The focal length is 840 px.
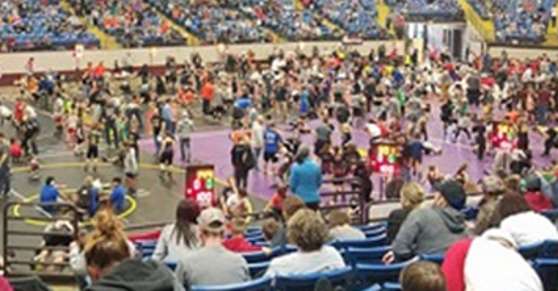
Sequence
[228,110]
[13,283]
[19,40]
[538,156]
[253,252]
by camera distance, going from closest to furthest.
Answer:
[13,283] → [253,252] → [538,156] → [228,110] → [19,40]

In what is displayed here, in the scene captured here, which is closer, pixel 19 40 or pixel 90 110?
pixel 90 110

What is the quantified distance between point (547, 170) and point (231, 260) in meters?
16.0

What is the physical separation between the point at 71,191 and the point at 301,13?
37.6 meters

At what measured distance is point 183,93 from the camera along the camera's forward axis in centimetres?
3003

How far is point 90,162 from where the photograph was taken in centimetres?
2078

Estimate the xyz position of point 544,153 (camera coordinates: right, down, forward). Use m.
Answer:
(7.42, 0.22, 24.29)

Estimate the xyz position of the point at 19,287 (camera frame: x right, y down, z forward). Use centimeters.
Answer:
(-170, 93, 538)

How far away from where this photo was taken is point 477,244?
507cm

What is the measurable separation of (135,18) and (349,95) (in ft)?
56.8

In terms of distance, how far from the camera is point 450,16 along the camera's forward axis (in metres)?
55.3

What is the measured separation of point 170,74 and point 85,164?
14.3 meters

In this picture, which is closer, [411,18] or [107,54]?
[107,54]

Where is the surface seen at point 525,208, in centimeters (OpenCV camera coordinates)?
(215, 55, 754)

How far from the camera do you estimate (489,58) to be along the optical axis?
44150 mm

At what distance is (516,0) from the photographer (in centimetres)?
5726

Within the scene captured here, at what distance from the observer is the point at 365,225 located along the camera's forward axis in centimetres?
1276

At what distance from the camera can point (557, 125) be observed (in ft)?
98.8

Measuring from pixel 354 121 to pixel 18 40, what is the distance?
16.8 metres

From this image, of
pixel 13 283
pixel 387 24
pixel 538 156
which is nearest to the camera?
pixel 13 283

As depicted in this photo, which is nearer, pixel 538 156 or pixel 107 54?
pixel 538 156

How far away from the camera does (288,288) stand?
6010 mm

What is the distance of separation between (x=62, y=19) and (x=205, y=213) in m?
37.0
